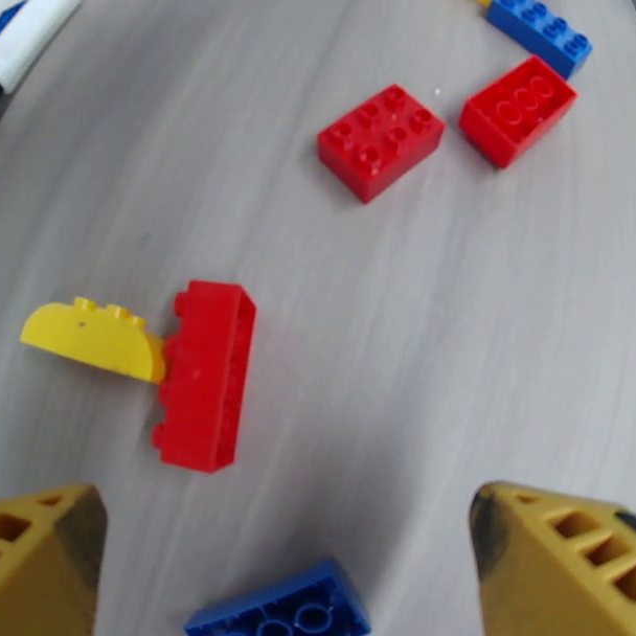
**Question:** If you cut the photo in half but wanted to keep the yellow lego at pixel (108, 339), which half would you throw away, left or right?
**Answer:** right

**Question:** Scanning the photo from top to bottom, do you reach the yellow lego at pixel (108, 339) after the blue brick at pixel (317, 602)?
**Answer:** no

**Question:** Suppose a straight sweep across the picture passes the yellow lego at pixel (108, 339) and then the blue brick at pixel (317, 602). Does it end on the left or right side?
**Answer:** right

